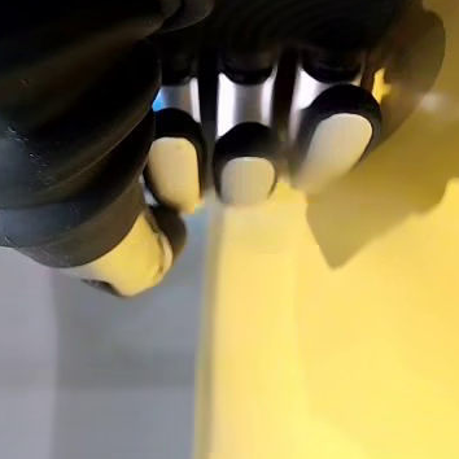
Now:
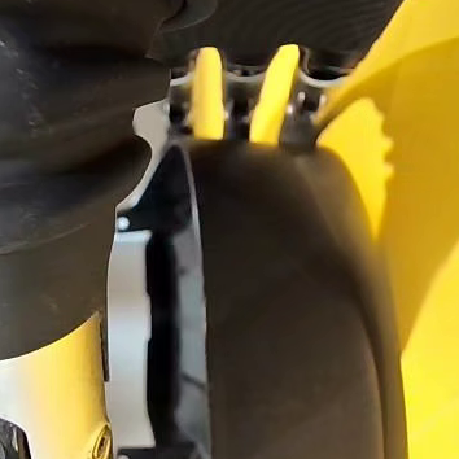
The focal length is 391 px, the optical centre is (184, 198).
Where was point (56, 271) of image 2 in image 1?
on the gripper
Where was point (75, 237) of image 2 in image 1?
on the gripper
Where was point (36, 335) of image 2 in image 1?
on the gripper
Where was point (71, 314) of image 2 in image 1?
on the gripper
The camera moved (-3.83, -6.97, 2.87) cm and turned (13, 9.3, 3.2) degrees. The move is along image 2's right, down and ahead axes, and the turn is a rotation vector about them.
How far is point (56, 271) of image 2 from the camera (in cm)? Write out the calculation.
Match in image 1: it moves with the camera, so can't triangulate
Estimated depth ≈ 6.8 cm
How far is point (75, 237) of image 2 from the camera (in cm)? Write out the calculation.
Match in image 1: it moves with the camera, so can't triangulate
Estimated depth ≈ 6.6 cm
